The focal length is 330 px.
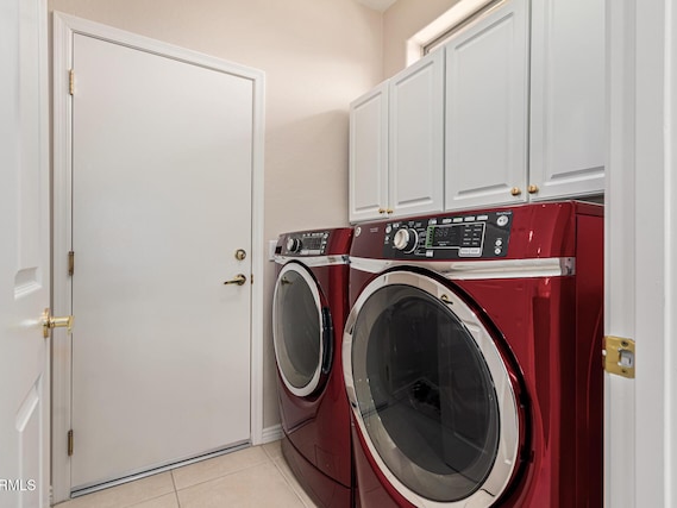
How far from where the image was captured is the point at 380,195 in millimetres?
1952

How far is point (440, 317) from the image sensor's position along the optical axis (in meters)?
0.87

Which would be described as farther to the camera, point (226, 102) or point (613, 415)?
point (226, 102)

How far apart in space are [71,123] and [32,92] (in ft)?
3.42

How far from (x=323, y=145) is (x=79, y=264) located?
149cm

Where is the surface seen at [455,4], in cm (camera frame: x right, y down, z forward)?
(67, -143, 191)

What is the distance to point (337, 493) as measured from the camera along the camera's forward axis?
1.33 m

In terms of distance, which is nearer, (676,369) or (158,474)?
(676,369)

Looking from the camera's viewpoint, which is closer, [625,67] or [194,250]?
[625,67]

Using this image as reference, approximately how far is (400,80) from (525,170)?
2.91ft

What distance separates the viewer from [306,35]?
2.11m

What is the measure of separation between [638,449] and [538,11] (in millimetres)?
1417

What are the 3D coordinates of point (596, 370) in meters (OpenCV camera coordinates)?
(0.57, 0.26, 0.75)

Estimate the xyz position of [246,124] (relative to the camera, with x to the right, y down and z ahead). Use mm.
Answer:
(-531, -748, 1901)

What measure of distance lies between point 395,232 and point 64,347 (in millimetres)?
1562

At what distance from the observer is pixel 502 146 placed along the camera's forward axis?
1.34 metres

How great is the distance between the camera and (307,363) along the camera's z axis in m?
1.51

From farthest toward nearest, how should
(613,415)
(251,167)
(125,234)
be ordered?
(251,167), (125,234), (613,415)

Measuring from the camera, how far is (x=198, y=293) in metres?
1.77

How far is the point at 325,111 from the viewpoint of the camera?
218 cm

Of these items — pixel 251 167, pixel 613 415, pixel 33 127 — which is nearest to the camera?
pixel 613 415

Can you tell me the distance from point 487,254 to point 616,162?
1.00 ft

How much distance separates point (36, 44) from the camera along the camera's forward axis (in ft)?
2.19
